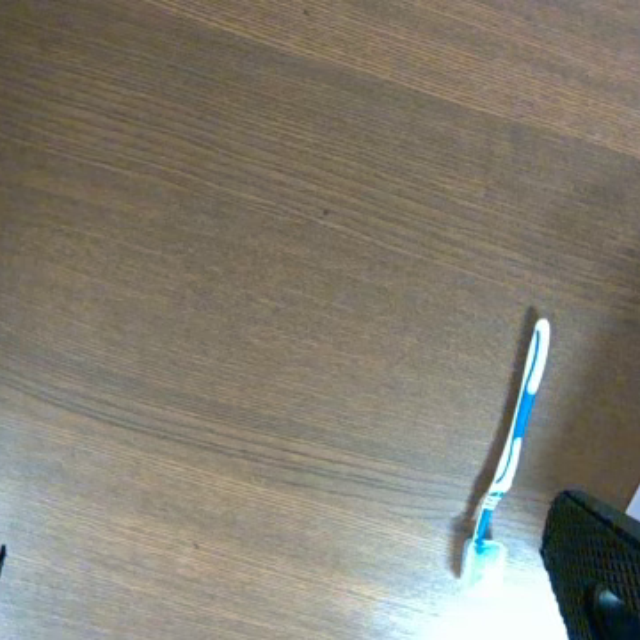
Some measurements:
Image vertical correction to aim the gripper at the blue-and-white toothbrush at (482, 571) - down
the blue-and-white toothbrush at (482, 571) offset from the fingertips along pointing direction - 8.1 in
sideways alignment to the blue-and-white toothbrush at (482, 571) - 5.5 in to the right
